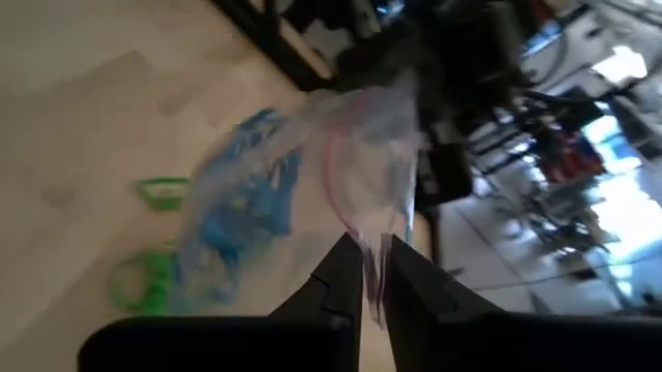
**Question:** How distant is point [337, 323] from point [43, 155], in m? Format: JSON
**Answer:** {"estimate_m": 0.340}

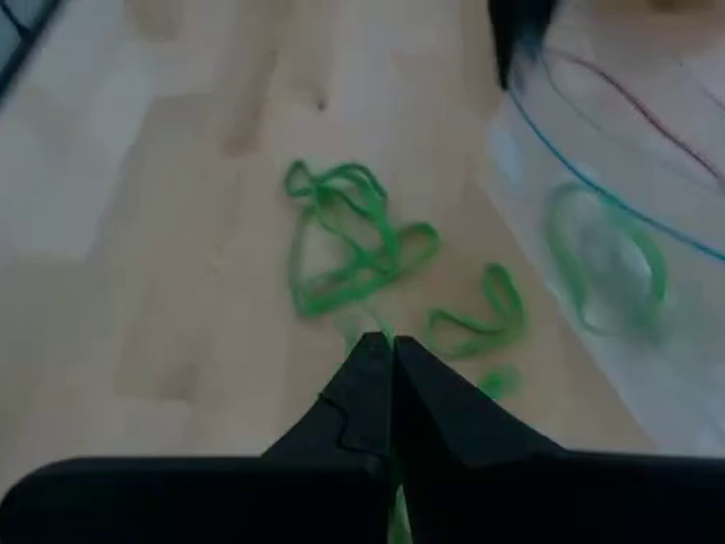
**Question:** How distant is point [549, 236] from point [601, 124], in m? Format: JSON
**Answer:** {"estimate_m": 0.090}

